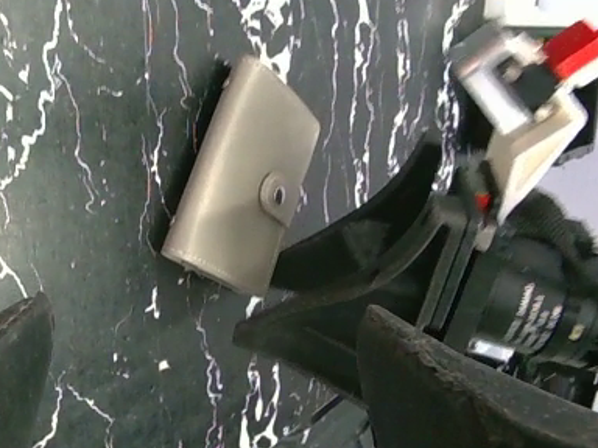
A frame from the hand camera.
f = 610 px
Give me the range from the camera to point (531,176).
Approximately 10.1 inches

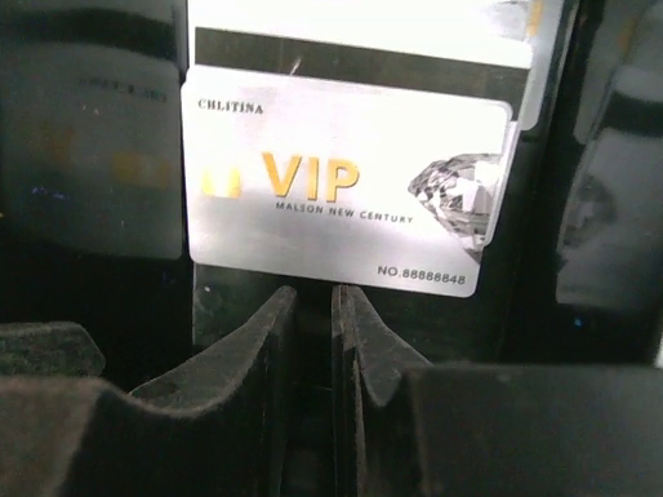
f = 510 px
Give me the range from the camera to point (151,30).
Approximately 4.6 inches

